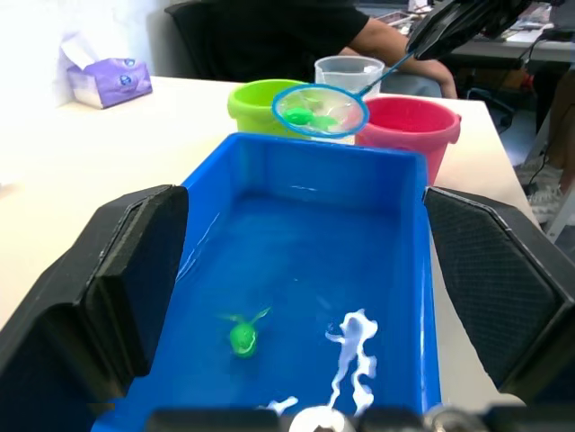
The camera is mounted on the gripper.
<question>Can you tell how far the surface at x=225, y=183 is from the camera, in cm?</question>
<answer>Roughly 33.9 cm.</answer>
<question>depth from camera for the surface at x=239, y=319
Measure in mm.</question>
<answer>Estimated at 251 mm.</answer>
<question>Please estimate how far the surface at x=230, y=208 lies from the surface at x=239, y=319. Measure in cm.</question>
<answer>Looks like 13.7 cm.</answer>
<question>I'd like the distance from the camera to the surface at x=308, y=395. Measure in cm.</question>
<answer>Estimated at 20.6 cm.</answer>
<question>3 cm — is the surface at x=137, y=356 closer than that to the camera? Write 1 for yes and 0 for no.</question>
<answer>0</answer>
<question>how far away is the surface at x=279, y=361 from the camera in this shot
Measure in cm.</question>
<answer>Approximately 22.3 cm.</answer>
